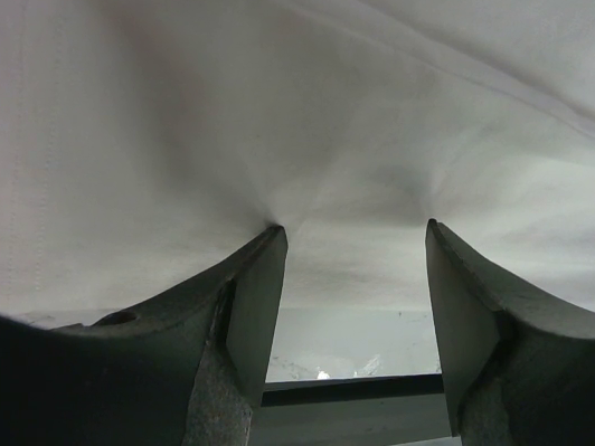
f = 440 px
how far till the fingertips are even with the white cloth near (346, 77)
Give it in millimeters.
10 mm forward.

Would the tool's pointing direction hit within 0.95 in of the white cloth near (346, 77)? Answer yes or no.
no

